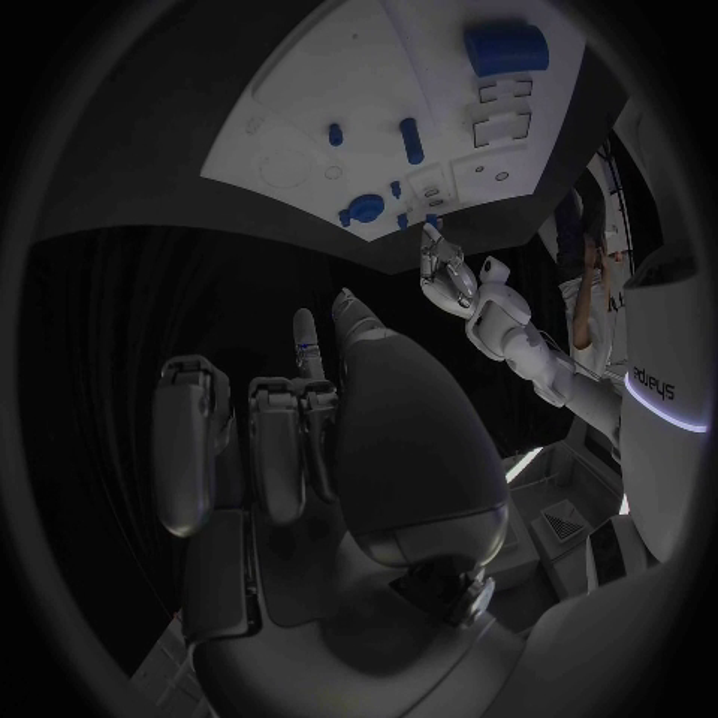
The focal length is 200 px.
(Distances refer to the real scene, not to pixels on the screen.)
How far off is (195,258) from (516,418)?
5.891 ft

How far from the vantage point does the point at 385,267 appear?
74.9 centimetres

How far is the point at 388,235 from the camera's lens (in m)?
0.467

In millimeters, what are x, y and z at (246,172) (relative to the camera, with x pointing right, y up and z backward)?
(-129, 179, -181)

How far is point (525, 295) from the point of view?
98.0cm

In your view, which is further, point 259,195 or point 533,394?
point 533,394

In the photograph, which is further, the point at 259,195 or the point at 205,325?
the point at 205,325

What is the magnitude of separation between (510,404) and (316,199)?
1342mm

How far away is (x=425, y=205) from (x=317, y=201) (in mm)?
196

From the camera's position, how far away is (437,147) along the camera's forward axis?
0.612 ft

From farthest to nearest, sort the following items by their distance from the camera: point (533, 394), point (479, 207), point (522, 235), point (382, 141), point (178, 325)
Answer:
point (533, 394), point (178, 325), point (522, 235), point (479, 207), point (382, 141)

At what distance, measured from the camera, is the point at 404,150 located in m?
0.180

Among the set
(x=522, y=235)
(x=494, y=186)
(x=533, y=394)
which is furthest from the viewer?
(x=533, y=394)

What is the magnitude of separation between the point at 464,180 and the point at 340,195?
0.199 meters

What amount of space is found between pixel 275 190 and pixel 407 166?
0.185m

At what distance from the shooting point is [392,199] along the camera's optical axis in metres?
0.305

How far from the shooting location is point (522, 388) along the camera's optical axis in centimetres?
98.7

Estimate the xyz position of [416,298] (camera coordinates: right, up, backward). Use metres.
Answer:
(0.344, 0.263, -1.047)

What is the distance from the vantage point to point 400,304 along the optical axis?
1.070 meters

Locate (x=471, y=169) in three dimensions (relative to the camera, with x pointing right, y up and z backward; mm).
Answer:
(173, 221, -213)

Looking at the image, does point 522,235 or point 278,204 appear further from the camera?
point 522,235

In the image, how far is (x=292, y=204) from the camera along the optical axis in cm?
26.9

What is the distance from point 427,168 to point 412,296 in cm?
85.6
